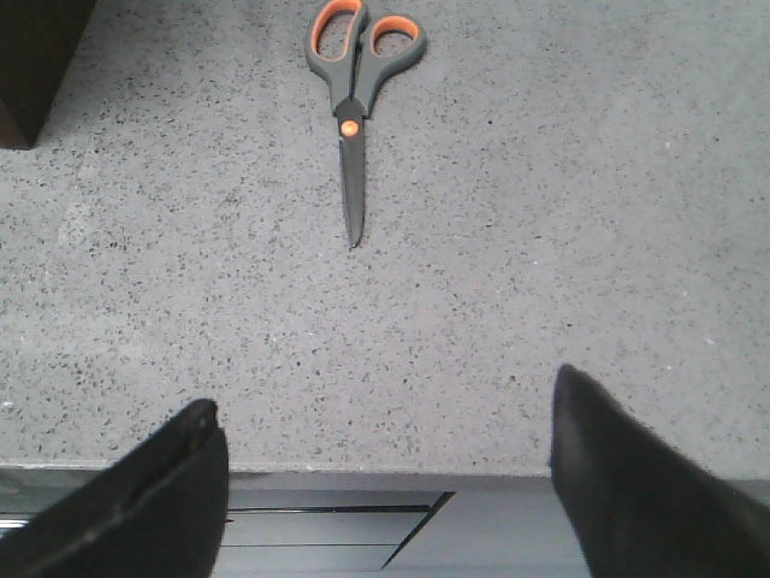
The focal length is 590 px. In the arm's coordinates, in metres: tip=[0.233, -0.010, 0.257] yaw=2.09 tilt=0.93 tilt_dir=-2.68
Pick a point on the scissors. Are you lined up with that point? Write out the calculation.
Scissors: pixel (354, 75)
Going straight down, the gripper lands at: (373, 552)
Gap right in the image ≈ -0.012 m
Gap up in the image ≈ 0.276 m
Image right, in the arm's axes = (cos(yaw), sin(yaw)) = (cos(2.09), sin(2.09)) = (-0.496, 0.868)
Image up, in the arm's axes = (-sin(yaw), cos(yaw)) = (-0.868, -0.496)
Move = gap right · image right + gap up · image up = -0.012 · (-0.496, 0.868) + 0.276 · (-0.868, -0.496) = (-0.234, -0.147) m
Goal = tip + move = (0.233, -0.010) + (-0.234, -0.147) = (-0.001, -0.157) m
Distance to move = √((-0.234)² + (-0.147)²) = 0.276 m
Lined up (within 0.02 m)? 0.276 ≥ 0.02, so no
